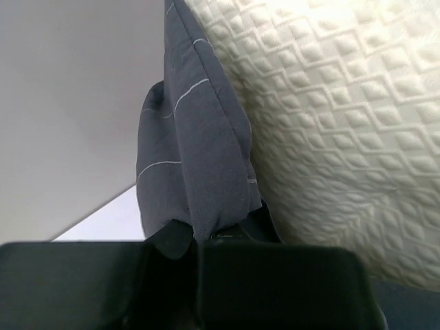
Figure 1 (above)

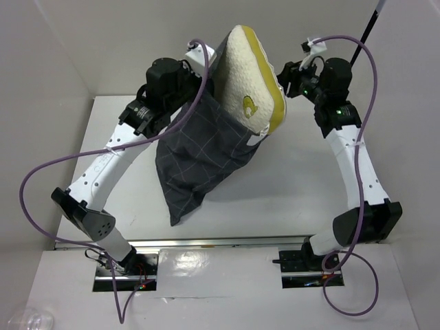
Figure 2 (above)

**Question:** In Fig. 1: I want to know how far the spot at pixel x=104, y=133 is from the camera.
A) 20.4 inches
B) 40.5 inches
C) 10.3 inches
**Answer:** A

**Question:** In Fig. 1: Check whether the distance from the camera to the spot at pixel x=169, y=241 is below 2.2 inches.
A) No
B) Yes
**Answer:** A

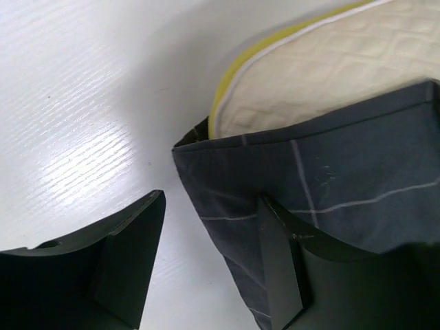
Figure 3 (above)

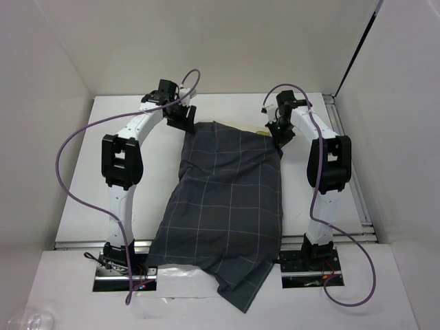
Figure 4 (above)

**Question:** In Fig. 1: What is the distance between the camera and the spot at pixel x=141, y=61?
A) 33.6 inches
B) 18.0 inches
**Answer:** B

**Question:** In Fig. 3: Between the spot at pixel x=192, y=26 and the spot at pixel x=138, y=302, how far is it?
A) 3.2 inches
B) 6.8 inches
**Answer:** B

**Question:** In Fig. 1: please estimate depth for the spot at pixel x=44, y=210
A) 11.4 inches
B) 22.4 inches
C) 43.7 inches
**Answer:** B

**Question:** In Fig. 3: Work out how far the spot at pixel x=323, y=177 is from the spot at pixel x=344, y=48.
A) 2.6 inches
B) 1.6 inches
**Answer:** A

